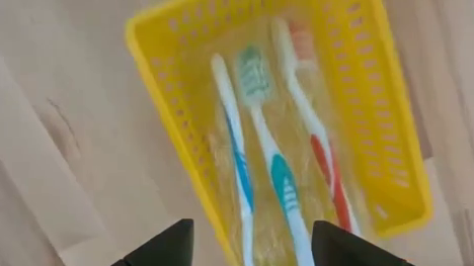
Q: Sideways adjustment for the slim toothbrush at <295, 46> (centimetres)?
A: 2.6 to the right
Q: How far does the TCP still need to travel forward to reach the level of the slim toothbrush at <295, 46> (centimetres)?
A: 9.9
